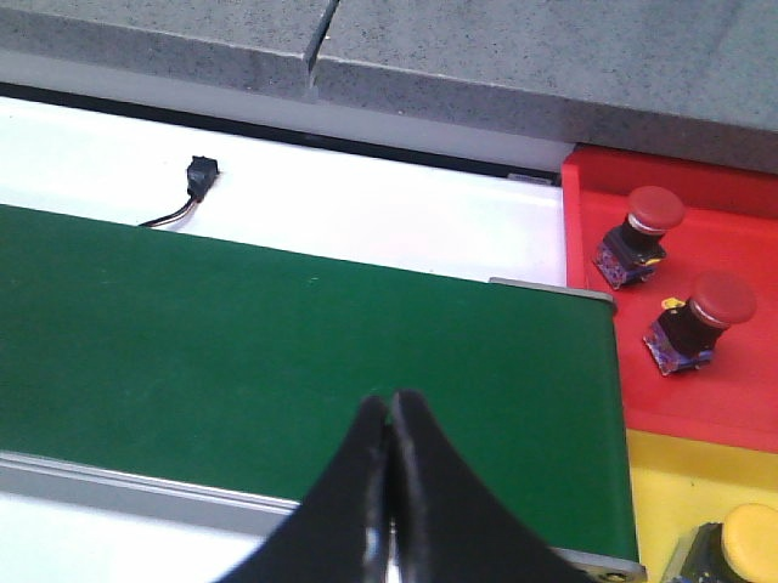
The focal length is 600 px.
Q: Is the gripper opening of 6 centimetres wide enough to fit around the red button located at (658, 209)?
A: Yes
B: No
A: A
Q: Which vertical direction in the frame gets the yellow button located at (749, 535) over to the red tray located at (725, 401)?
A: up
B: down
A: A
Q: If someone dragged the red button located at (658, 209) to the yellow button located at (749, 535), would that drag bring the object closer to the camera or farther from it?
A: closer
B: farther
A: A
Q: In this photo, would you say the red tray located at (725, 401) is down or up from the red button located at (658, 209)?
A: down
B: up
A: A
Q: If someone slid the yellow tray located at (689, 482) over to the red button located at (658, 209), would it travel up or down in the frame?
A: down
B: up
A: B
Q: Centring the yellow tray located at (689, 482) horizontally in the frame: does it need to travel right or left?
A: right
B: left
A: B
